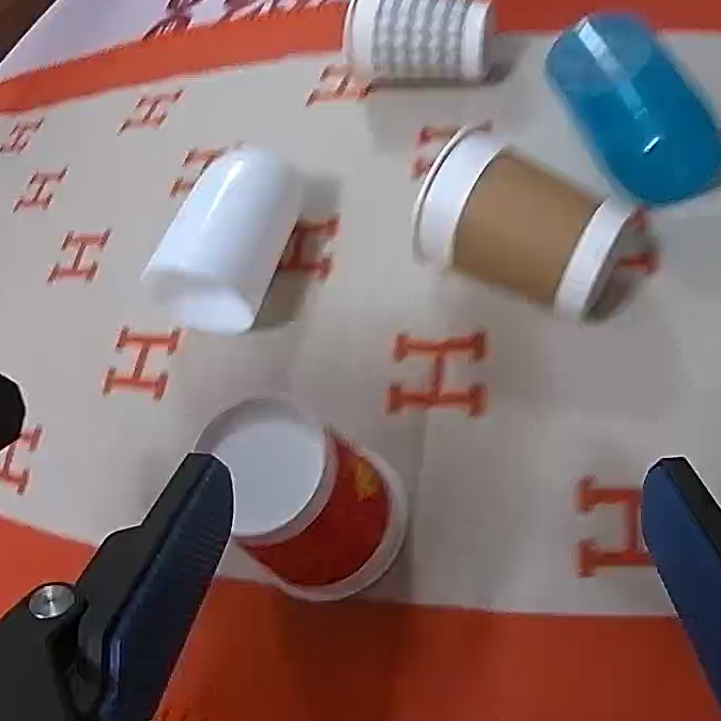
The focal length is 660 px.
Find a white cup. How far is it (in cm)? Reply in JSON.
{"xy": [214, 260], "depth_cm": 31.7}
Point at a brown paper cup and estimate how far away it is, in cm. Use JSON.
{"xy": [493, 217], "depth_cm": 28.7}
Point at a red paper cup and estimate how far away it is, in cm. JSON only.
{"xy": [321, 511], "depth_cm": 21.8}
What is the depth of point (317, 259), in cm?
37.4
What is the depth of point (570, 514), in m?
0.268
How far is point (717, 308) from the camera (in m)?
0.308
